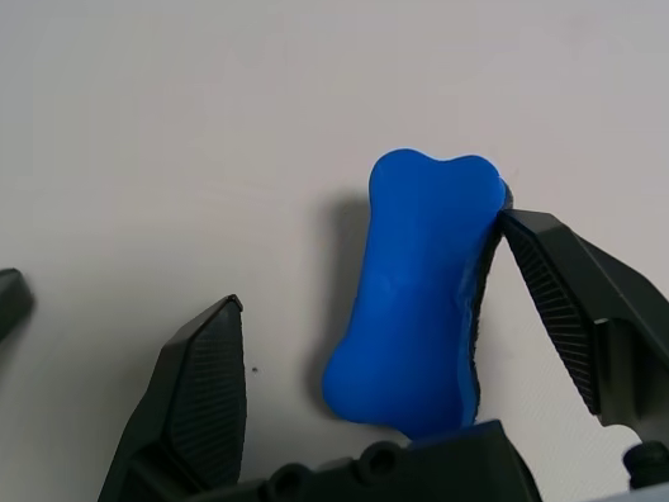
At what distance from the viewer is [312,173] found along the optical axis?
183 millimetres

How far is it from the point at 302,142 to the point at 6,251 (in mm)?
108

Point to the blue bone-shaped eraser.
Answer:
(417, 288)

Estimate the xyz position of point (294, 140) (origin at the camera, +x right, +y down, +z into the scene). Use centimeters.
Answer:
(-1.5, -4.1, 18.6)

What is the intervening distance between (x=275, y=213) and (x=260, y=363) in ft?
0.170

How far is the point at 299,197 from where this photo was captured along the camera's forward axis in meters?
0.180

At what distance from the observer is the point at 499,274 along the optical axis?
171 millimetres

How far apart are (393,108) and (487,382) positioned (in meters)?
0.105

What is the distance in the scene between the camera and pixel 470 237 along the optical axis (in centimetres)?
12.4

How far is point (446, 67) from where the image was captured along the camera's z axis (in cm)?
19.7

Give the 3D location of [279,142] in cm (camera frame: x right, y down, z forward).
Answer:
(-2.0, -4.0, 18.6)

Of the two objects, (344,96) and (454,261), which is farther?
(344,96)

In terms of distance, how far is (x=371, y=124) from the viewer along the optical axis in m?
0.188

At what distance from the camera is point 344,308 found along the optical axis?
0.169 meters

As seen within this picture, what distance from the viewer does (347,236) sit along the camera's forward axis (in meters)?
0.176

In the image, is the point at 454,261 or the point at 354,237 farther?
the point at 354,237

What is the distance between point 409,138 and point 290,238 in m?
0.059
